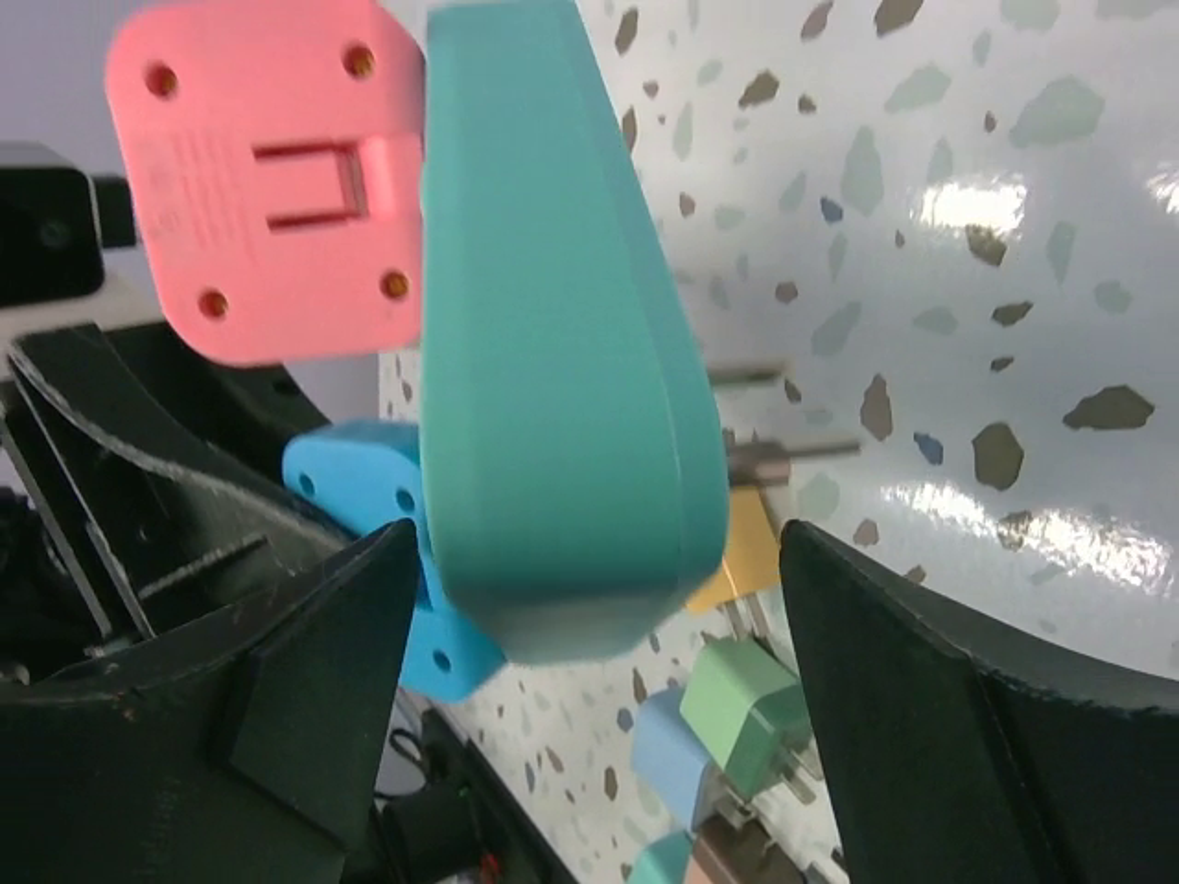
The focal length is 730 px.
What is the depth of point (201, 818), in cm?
7.0
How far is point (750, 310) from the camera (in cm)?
27.4
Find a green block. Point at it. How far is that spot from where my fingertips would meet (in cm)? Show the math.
Where the fingertips would meet: at (597, 540), depth ≈ 14.9 cm
Green block: at (743, 704), depth ≈ 26.1 cm
Ahead = object depth − fingertip depth = 26.1 − 14.9 = 11.2 cm
Right of the fingertips ≈ 5.2 cm
Down from the fingertips ≈ 7.3 cm
Total distance = √(ahead² + right² + down²) = √(11.2² + 5.2² + 7.3²) = 14.3 cm
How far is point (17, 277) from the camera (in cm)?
21.1
